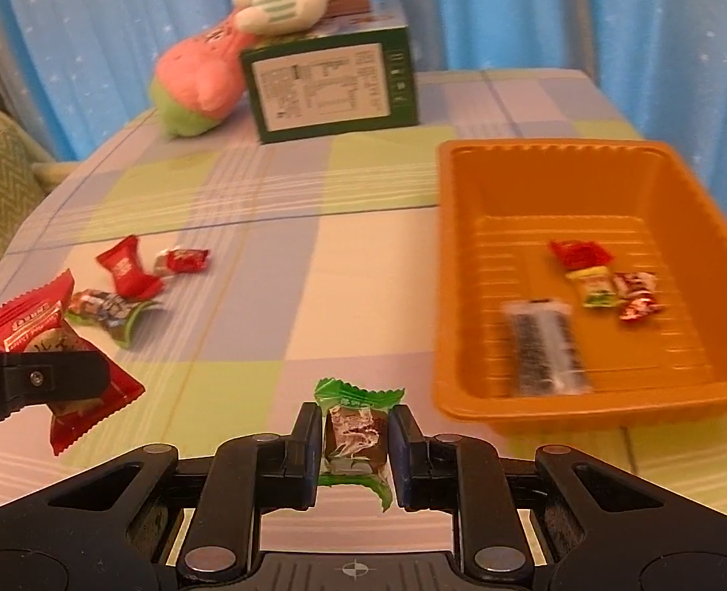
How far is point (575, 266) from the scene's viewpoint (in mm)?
351

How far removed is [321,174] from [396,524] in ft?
1.232

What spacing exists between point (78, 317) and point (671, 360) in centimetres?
47.8

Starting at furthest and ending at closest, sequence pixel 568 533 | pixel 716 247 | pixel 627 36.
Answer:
pixel 627 36, pixel 716 247, pixel 568 533

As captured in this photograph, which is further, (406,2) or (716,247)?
(406,2)

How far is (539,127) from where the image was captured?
21.51 inches

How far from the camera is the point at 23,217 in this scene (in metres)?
1.115

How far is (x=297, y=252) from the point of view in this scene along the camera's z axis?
0.429 m

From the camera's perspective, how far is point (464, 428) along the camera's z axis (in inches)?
11.04

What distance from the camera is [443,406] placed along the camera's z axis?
0.722ft

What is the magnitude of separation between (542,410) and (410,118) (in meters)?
0.453

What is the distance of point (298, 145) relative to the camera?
0.582m

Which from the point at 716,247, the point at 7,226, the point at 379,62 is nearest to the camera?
the point at 716,247

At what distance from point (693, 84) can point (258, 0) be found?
709mm

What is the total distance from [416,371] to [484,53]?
72.6cm

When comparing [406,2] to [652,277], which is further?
[406,2]

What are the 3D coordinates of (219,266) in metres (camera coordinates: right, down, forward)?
(-0.128, -0.026, 0.430)

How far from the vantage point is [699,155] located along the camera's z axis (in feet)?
2.384

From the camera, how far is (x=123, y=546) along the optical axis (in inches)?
2.18

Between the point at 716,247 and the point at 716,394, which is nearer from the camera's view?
the point at 716,394

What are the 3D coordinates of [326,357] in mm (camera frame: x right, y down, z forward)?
(-25, 42, 337)

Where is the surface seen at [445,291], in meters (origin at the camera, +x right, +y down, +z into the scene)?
(0.046, -0.002, 0.274)

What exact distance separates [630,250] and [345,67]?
1.220ft
